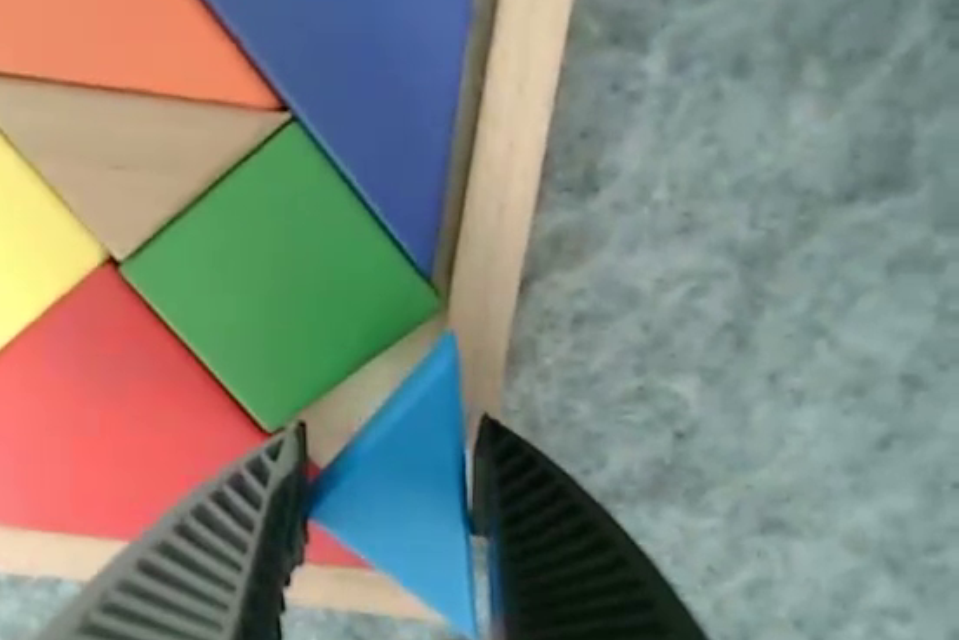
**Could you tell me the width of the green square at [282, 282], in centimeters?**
3.6 centimeters.

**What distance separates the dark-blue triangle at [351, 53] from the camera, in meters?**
0.107 meters.

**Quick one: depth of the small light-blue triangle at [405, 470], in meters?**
0.114 meters.

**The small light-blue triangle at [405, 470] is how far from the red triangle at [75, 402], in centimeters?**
5.7 centimeters.

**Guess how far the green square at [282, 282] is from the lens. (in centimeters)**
12.0 centimeters.

